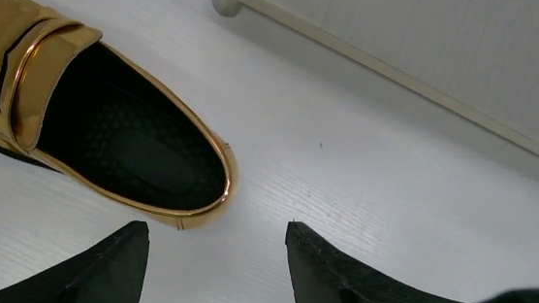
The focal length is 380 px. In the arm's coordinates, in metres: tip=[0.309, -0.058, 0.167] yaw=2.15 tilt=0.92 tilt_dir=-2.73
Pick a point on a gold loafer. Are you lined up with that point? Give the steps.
Gold loafer: at (25, 78)
Going straight down, the gripper lands at: (196, 217)
Offset right in the picture ~ -0.093 m
Offset up in the picture ~ 0.077 m
Picture right, in the arm's axes = (cos(yaw), sin(yaw)) = (cos(2.15), sin(2.15)) = (-0.547, 0.837)
Picture up, in the arm's axes = (-sin(yaw), cos(yaw)) = (-0.837, -0.547)
Move = offset right * picture right + offset up * picture up = -0.093 * (-0.547, 0.837) + 0.077 * (-0.837, -0.547) = (-0.014, -0.120) m
New position = tip + move = (0.309, -0.058) + (-0.014, -0.120) = (0.295, -0.178) m
Length of the move = sqrt((-0.014)**2 + (-0.120)**2) = 0.121 m
Lined up (within 0.02 m)? 0.121 >= 0.02, so no
